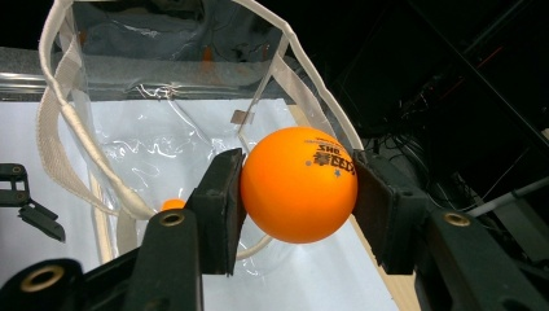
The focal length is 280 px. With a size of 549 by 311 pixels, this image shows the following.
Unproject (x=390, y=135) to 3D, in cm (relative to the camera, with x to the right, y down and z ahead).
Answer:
(73.9, -13.0, 177.1)

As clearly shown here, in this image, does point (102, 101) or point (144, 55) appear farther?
point (102, 101)

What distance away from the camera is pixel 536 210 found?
1.203 meters

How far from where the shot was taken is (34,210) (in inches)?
8.71

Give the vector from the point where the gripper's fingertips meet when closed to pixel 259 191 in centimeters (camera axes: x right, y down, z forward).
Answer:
(-1.3, 0.2, -2.6)

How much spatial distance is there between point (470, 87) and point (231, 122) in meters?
1.572

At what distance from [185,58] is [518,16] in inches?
70.04

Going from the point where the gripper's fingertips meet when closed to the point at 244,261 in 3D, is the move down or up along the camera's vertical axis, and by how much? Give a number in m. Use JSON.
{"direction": "down", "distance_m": 0.125}

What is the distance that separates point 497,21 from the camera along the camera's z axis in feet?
4.663

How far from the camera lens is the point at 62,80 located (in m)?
0.216

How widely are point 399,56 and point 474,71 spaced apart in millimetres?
477

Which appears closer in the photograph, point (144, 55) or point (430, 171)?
point (144, 55)

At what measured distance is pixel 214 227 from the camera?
2.86 inches

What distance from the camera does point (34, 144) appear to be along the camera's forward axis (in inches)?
13.15

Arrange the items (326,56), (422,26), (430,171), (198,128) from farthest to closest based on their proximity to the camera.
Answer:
(430,171)
(326,56)
(422,26)
(198,128)

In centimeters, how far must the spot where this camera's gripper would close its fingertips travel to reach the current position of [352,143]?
15.7

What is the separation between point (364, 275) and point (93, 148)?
39.4 centimetres

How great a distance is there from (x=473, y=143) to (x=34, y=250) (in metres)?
1.633

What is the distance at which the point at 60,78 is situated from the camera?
0.697 ft

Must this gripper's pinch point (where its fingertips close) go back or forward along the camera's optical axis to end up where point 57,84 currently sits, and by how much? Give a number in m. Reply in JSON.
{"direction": "forward", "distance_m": 0.047}

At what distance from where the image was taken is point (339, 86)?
1.535 metres

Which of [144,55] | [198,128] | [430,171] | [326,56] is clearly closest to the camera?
[144,55]

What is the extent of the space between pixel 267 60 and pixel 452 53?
906 mm

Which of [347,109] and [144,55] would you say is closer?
[144,55]

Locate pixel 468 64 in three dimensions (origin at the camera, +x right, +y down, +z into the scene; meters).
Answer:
(0.647, -0.305, 0.925)

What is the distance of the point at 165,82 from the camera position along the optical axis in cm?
36.9

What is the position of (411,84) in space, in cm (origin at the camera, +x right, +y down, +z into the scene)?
(70.1, -36.2, 142.3)
